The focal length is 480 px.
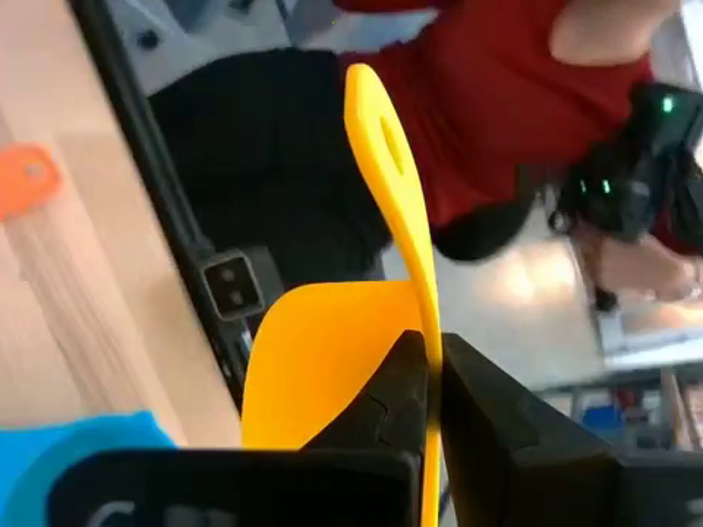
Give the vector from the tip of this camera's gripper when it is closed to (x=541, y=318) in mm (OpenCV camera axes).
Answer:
(1195, 331, 2839)

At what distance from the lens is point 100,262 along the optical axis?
297mm

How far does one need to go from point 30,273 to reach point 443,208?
491mm

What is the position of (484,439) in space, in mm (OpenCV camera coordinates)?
(19, 25, 66)

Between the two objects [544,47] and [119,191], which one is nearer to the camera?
[119,191]

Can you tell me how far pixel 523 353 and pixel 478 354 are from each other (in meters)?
3.128

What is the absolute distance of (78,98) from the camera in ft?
1.017

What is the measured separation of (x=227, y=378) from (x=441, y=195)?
15.54 inches

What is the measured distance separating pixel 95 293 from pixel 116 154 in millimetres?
96

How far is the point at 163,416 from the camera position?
30.6cm

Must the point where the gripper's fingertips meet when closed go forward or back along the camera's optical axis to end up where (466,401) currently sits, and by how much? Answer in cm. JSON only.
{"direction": "back", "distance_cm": 3.4}

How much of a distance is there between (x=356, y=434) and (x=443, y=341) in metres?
0.040

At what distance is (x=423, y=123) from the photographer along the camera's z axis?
0.617 meters

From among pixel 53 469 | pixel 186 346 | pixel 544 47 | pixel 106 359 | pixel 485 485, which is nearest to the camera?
pixel 485 485

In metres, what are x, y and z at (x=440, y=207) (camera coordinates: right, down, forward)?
(0.122, -0.077, 0.644)

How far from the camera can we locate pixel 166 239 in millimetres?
342

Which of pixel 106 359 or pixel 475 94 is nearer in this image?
pixel 106 359

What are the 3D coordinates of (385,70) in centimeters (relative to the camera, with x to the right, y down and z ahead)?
(4.5, -24.8, 61.1)

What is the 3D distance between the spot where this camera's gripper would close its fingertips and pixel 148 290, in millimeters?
260

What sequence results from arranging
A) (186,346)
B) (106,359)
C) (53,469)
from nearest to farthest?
(53,469)
(106,359)
(186,346)

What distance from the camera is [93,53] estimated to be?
327 mm

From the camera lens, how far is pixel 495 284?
287.8cm

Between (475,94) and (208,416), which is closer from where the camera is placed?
(208,416)

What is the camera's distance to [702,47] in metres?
2.008

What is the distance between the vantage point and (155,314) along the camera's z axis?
0.320 m

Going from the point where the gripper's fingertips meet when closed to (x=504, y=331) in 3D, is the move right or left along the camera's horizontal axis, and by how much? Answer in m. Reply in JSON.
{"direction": "right", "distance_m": 0.949}

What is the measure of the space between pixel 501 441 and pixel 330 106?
56.0cm
